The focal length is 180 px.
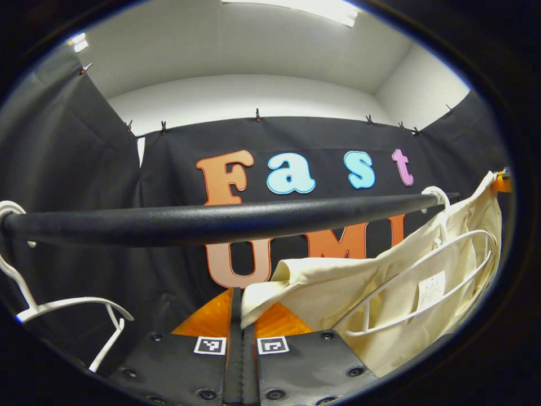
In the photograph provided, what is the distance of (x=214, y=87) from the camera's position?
41.89 inches

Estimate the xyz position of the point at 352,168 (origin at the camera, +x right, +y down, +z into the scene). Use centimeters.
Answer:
(42.5, -19.4, 84.2)

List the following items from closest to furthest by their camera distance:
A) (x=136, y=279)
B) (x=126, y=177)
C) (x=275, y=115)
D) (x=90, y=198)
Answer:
(x=90, y=198)
(x=136, y=279)
(x=126, y=177)
(x=275, y=115)

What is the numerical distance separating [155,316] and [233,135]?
3.526ft

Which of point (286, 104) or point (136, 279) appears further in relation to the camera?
point (286, 104)

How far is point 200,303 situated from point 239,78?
1.858m

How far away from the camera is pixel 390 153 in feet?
2.829

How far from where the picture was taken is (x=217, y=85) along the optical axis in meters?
1.085

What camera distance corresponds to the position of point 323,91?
1170mm

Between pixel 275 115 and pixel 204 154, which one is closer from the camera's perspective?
pixel 204 154

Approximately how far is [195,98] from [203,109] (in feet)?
0.594

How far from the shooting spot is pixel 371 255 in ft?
2.437

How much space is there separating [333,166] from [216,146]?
0.598 metres

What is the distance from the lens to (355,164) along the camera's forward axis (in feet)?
2.785

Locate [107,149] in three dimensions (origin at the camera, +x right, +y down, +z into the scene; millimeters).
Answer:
(-661, -265, 484)

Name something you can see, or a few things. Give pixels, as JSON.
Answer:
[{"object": "cream garment", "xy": [388, 287]}, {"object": "black rail", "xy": [197, 223]}, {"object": "empty white hanger", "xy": [50, 304]}]

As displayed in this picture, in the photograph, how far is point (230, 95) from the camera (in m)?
1.032

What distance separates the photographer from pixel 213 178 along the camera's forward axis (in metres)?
0.791
